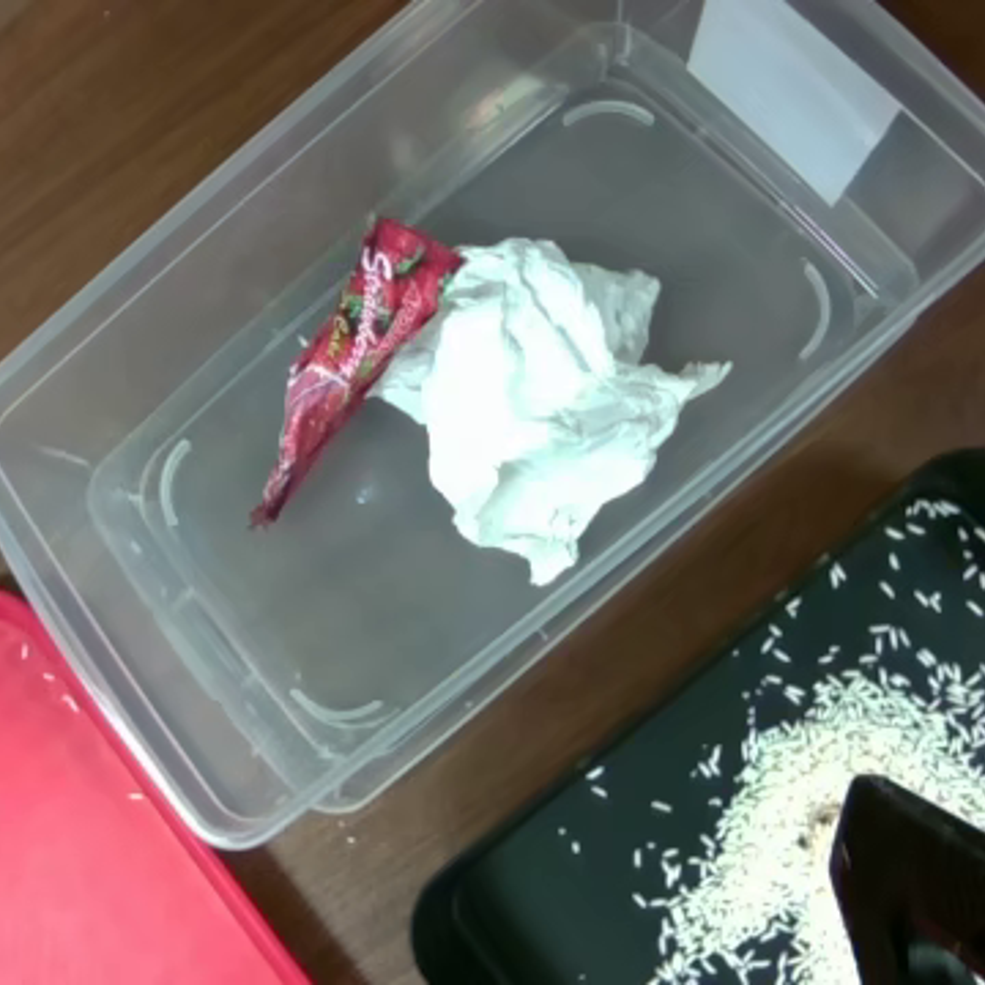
I want to know how far the small red foil wrapper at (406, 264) is from the camera. Use inches. 13.9 inches.
